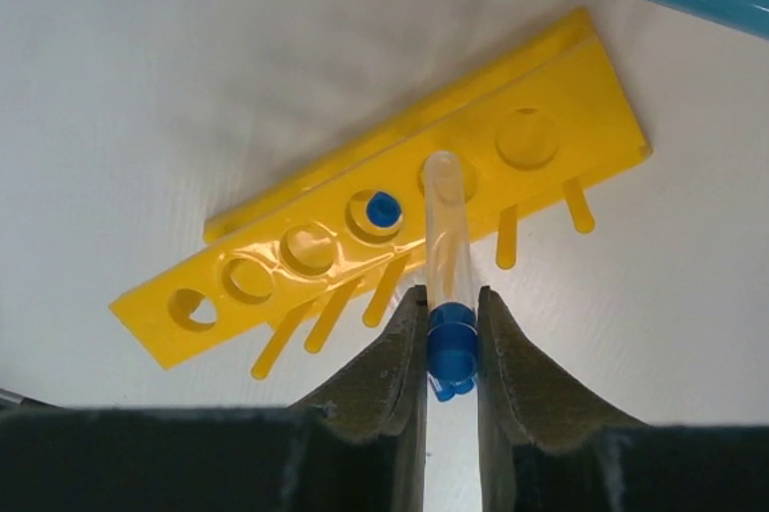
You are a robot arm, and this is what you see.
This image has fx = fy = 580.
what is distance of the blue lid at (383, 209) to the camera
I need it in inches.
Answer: 8.4 inches
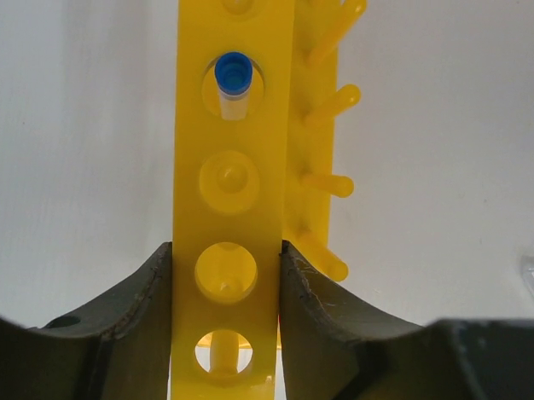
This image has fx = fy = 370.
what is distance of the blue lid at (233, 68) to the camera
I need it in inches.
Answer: 4.2 inches
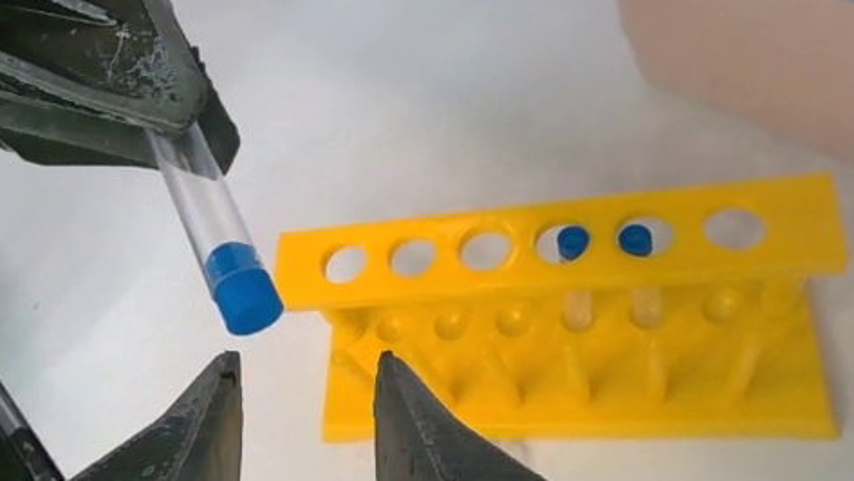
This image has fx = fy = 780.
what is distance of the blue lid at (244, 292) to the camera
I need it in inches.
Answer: 6.1 inches
